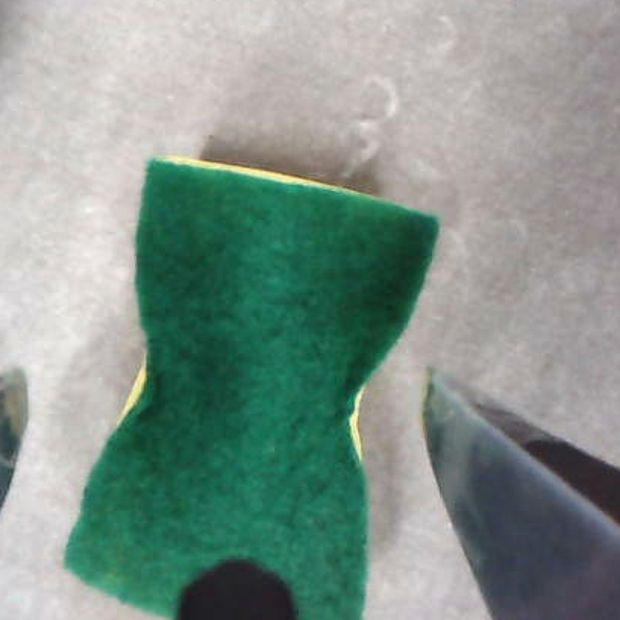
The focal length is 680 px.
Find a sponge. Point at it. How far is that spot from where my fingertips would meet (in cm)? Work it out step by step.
Where the fingertips would meet: at (225, 386), depth ~ 13.4 cm
Sponge: at (279, 282), depth ~ 15.2 cm
Ahead = object depth - fingertip depth = 15.2 - 13.4 = 1.8 cm
Right of the fingertips ~ 1.2 cm
Down from the fingertips ~ -2.0 cm
Straight-line distance = sqrt(ahead**2 + right**2 + down**2) = sqrt(1.8**2 + 1.2**2 + (-2.0)**2) = 2.9 cm
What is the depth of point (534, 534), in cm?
9.6
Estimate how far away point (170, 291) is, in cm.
15.4
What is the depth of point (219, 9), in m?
0.190
